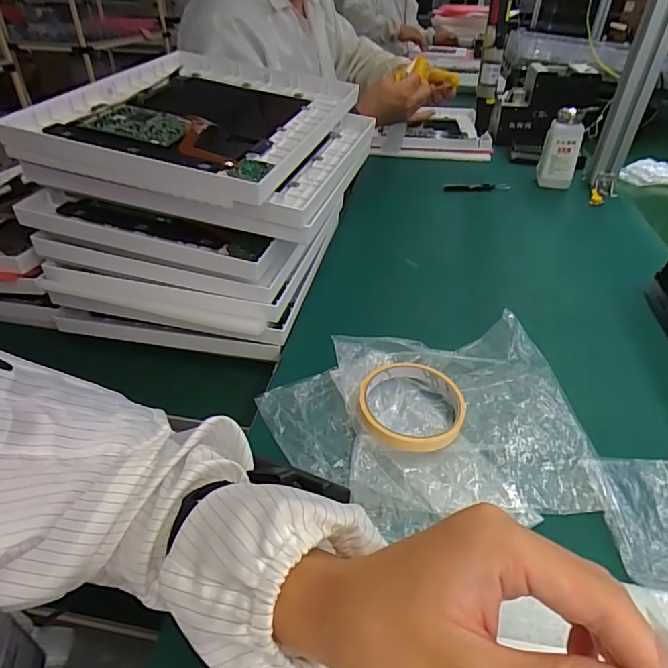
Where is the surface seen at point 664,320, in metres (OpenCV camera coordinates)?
(0.347, -0.014, 0.485)

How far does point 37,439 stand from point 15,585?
2.80 inches

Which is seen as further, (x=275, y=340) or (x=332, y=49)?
(x=332, y=49)

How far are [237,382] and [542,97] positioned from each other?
83.4cm

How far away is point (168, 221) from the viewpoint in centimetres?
47.6

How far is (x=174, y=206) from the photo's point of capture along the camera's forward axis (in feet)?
1.399

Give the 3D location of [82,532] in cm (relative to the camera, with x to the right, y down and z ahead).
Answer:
(-13.6, 10.7, 25.6)

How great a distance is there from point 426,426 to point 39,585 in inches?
10.57

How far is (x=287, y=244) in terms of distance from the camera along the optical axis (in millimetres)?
443

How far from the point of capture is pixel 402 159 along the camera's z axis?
3.031 feet

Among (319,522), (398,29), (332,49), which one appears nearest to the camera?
(319,522)

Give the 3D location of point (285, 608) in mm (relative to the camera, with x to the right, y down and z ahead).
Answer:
(-19, 109, 187)

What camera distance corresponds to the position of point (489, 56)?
798 mm

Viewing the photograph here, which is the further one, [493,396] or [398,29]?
[398,29]

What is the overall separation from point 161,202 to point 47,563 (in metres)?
0.300

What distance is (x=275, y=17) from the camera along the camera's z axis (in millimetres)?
802

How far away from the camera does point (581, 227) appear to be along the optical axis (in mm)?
664

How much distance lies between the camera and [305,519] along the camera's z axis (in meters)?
0.211

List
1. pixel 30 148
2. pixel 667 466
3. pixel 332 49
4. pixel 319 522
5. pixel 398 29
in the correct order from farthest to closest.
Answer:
pixel 398 29
pixel 332 49
pixel 30 148
pixel 667 466
pixel 319 522

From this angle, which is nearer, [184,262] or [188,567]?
[188,567]

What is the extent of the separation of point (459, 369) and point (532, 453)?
0.100m

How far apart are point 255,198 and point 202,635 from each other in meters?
0.301

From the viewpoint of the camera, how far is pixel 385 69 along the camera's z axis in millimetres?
940
